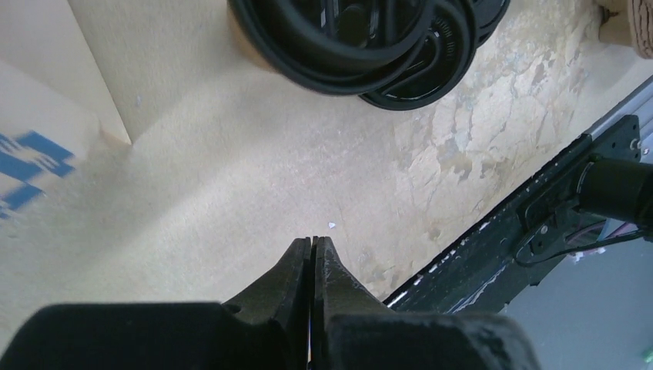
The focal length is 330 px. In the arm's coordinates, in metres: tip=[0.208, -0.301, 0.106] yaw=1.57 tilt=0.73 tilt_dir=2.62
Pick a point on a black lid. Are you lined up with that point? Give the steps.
Black lid: at (339, 44)
Going straight down, the gripper lands at: (264, 198)
Gap right in the picture: about 0.004 m
Gap up in the picture: about 0.081 m
Picture right, in the arm's axes = (cos(yaw), sin(yaw)) = (cos(1.57), sin(1.57)) = (0.001, 1.000)
Picture up, in the arm's axes = (-sin(yaw), cos(yaw)) = (-1.000, 0.001)
Move = gap right * picture right + gap up * picture up = 0.004 * (0.001, 1.000) + 0.081 * (-1.000, 0.001) = (-0.081, 0.004) m
Goal = tip + move = (0.208, -0.301) + (-0.081, 0.004) = (0.127, -0.297) m
Length of the move = sqrt((-0.081)^2 + 0.004^2) = 0.081 m
Lined up (within 0.02 m)? 0.081 >= 0.02, so no
